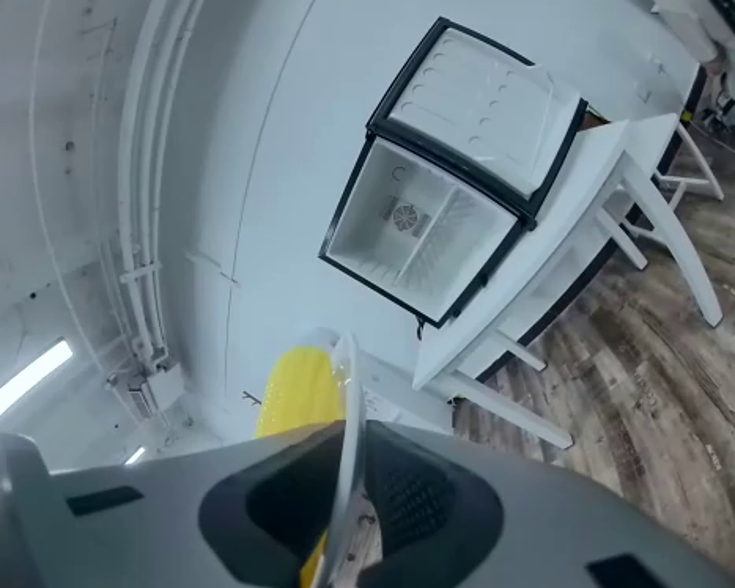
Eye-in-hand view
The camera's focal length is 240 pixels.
- How far off is point (304, 354) from point (531, 208)? Give it in cm. A rough figure will do.
- 60 cm.
- Which one is farther, camera-wise: point (184, 343) or the corn seen at (291, 389)?
- Point (184, 343).
- Going by depth from the camera, is point (315, 203) the nearer one relative to point (543, 275)? Yes or no?
- No.
- how far between point (543, 275) and the corn seen at (291, 389)
Give it in cm. A rough figure will do.
- 60 cm.
- Along the viewing direction, how far away is point (531, 208)? Give it in cm. A rough figure will do.
- 49 cm.
- How far does point (184, 343) sit from point (315, 203)? Give it in cm. A rough figure will do.
- 263 cm.
- For my depth test, please say which of point (542, 321) and point (304, 354) is the farther object.
- Point (542, 321).
- Less than 200 cm from the camera: is that where point (561, 275) is? Yes or no?
- Yes.
